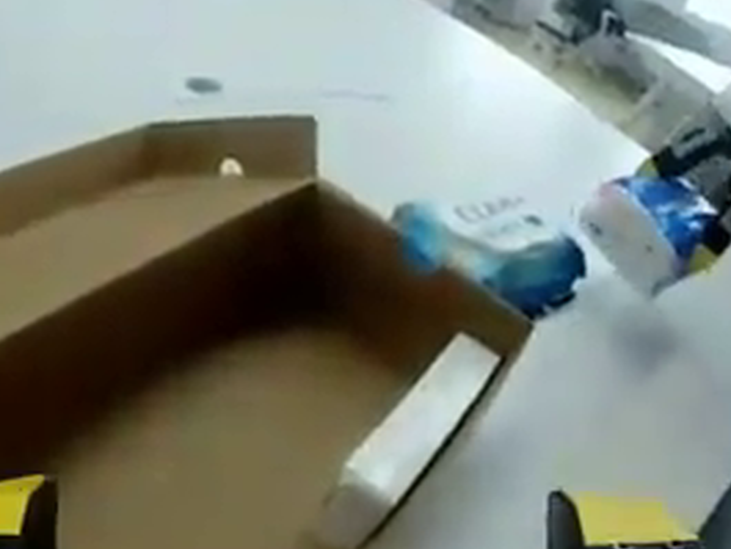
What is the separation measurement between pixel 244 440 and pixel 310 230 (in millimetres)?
130

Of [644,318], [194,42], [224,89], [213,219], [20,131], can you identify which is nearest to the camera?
[213,219]

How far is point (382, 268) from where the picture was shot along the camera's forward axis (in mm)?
339

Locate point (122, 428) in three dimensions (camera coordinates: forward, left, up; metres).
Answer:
(0.275, 0.122, -0.081)

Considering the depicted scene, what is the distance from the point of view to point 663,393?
17.37 inches

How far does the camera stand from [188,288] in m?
0.29

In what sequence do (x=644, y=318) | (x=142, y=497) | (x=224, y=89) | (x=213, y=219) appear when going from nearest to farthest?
1. (x=142, y=497)
2. (x=213, y=219)
3. (x=644, y=318)
4. (x=224, y=89)

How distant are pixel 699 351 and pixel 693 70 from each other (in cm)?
216.0

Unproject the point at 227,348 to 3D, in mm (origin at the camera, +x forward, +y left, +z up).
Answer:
(337, 81, -44)

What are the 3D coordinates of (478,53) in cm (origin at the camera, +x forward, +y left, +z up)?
(98.6, -21.0, 39.0)

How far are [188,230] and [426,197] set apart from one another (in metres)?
0.30

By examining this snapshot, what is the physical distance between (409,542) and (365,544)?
1.02 inches

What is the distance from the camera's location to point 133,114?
0.50 meters

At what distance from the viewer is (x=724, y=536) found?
0.33 meters

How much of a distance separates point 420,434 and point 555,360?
20.8 centimetres

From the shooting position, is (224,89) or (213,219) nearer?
(213,219)

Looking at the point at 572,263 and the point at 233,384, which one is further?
the point at 572,263

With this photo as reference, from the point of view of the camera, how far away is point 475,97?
794mm

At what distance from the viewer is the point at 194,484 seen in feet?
0.88

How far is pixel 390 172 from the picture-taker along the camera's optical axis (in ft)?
1.82

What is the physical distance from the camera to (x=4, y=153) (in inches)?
15.67

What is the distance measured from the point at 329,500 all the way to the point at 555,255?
26.7 centimetres

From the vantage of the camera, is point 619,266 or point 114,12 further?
point 114,12
